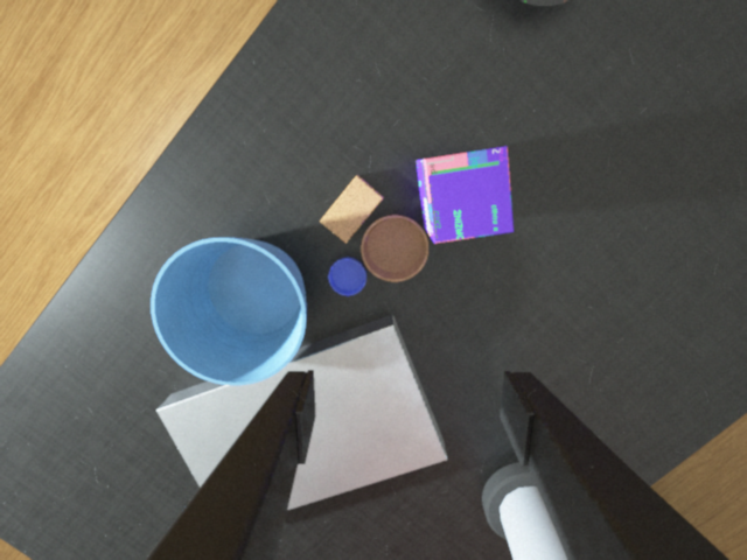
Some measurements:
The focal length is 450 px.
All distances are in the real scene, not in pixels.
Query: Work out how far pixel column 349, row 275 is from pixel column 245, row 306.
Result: Approximately 0.109 metres.
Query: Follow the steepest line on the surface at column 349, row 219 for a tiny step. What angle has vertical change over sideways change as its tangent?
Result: Approximately 0 deg.
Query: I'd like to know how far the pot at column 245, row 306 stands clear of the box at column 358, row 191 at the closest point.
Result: Approximately 0.044 metres.
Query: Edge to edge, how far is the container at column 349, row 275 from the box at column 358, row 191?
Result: Approximately 0.015 metres.
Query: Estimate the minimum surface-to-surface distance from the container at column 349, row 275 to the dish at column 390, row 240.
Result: Approximately 0.005 metres.
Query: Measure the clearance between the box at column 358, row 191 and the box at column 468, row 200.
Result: Approximately 0.034 metres.
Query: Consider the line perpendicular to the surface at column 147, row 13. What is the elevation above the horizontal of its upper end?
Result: Approximately 90 deg.
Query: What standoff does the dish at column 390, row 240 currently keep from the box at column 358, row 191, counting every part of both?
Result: Approximately 0.007 metres.
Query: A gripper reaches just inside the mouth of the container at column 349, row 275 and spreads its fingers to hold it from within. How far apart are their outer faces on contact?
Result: Approximately 0.033 metres.
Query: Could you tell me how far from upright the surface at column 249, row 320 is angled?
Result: Approximately 90 deg.
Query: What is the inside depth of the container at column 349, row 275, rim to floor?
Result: Approximately 0.012 metres.
